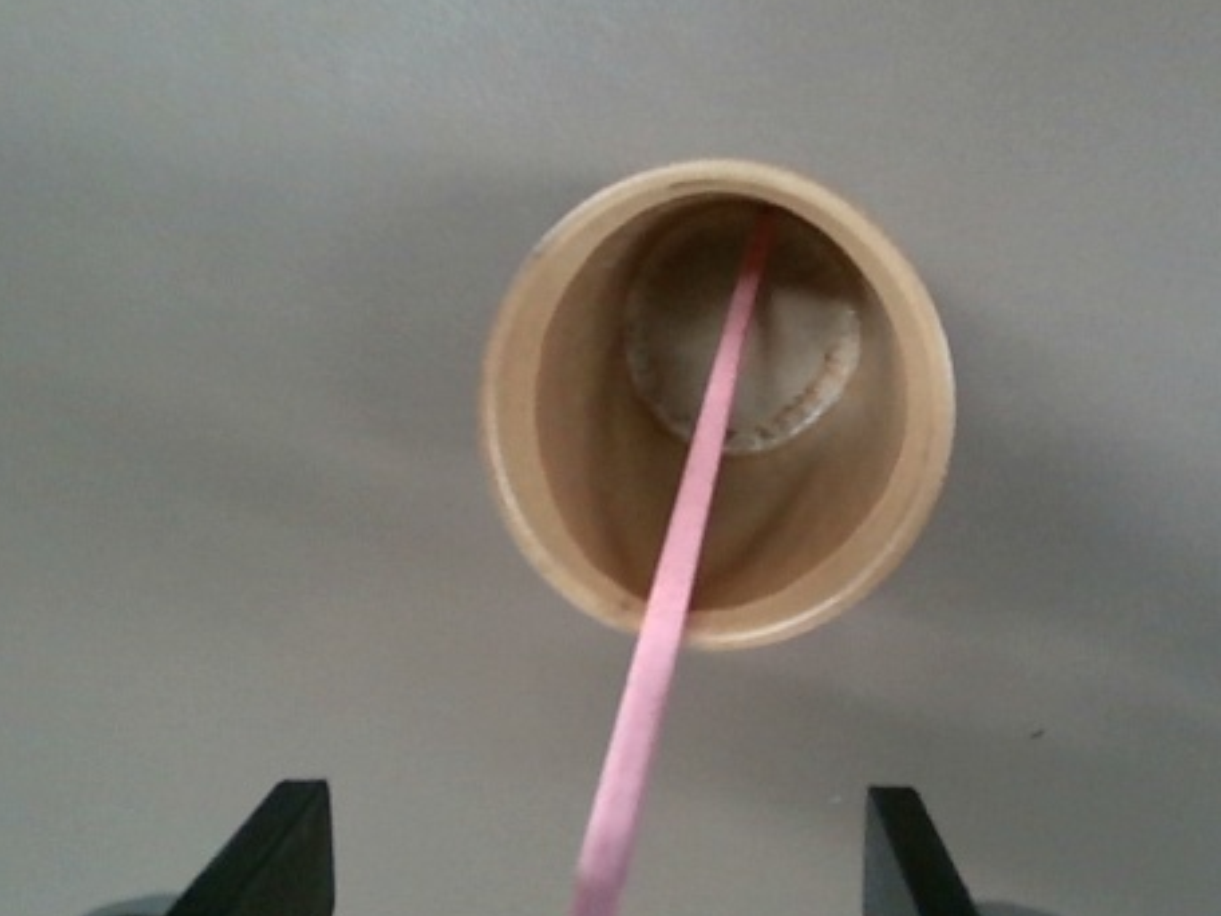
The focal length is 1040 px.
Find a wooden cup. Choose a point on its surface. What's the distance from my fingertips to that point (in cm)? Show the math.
Where the fingertips would meet: pixel (608, 820), depth ≈ 16.4 cm
Wooden cup: pixel (898, 483), depth ≈ 17.7 cm
Ahead = object depth - fingertip depth = 17.7 - 16.4 = 1.3 cm
Right of the fingertips ≈ 4.9 cm
Down from the fingertips ≈ -5.3 cm
Distance = sqrt(ahead^2 + right^2 + down^2) = sqrt(1.3^2 + 4.9^2 + (-5.3)^2) = 7.3 cm
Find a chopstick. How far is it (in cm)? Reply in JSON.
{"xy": [676, 601], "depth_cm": 17.4}
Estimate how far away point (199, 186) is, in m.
0.299
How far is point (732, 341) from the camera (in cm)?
23.4
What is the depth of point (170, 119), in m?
0.295
